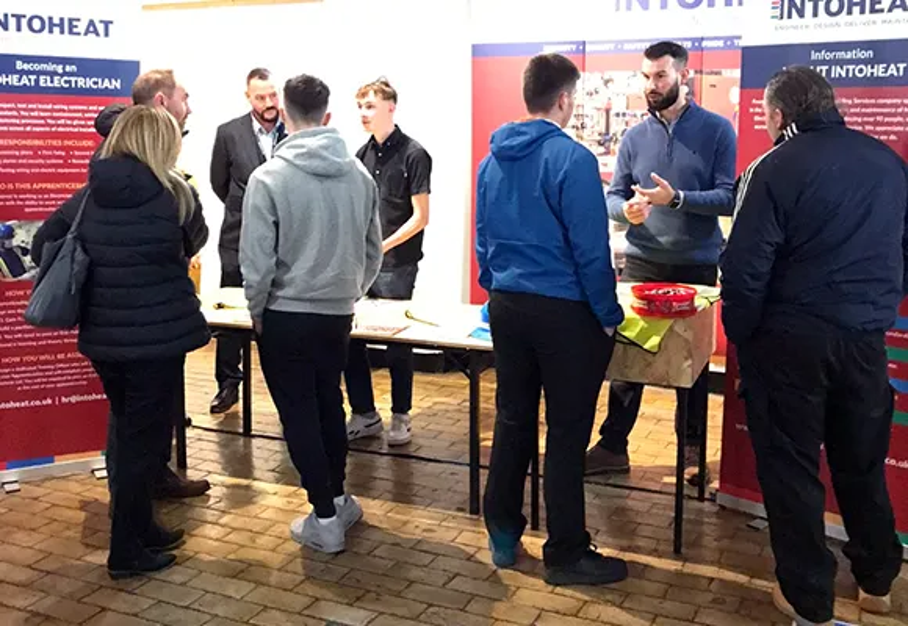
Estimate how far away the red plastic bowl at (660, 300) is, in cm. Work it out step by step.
Endpoints: (631, 306), (696, 306)
Actual size ≈ 22.3 cm
Size in the image = 696 - 631 = 65 px
Focal length ≈ 1020 px
Depth = focal length * actual size / size in the image = 1020 * 22.3 / 65 = 349.9 cm
